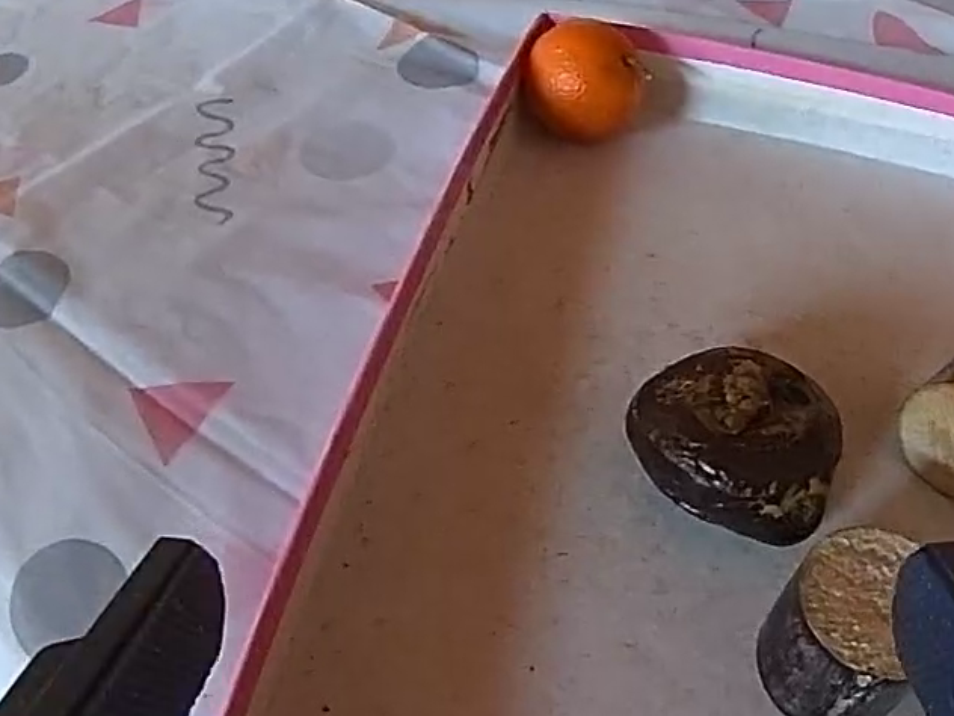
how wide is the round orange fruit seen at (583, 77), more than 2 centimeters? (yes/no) Yes
